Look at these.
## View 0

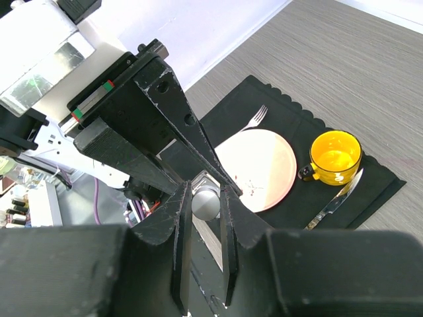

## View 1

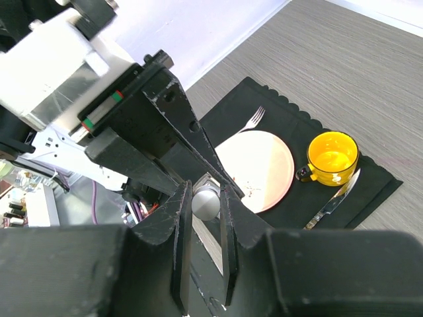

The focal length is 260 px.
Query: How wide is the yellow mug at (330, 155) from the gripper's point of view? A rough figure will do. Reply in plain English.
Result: The physical width of the yellow mug at (330, 155) comes out to 9 centimeters.
